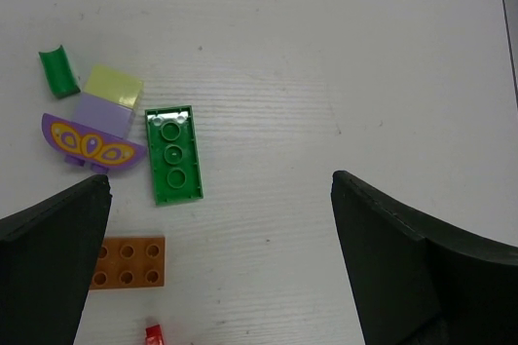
If you scatter-plot the objects' pixel coordinates on matplotlib's default y-up axes without inverting them, which of the orange-brown brick near column 130, row 262 or the green brick near column 171, row 142 is plotted higher? Answer: the orange-brown brick
Ranking the objects by how close they appear to the image's bottom edge, closest first, does the orange-brown brick near column 130, row 262 rank above the green brick near column 171, row 142? Answer: yes
